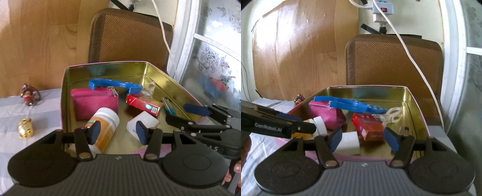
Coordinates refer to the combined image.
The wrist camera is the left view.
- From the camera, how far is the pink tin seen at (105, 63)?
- Looks like 35.9 centimetres.
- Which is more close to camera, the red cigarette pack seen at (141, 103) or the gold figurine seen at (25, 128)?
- I'd say the gold figurine.
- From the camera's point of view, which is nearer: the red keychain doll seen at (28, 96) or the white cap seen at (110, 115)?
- The white cap is closer.
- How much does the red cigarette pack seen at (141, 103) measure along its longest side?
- Estimated 8.6 centimetres.
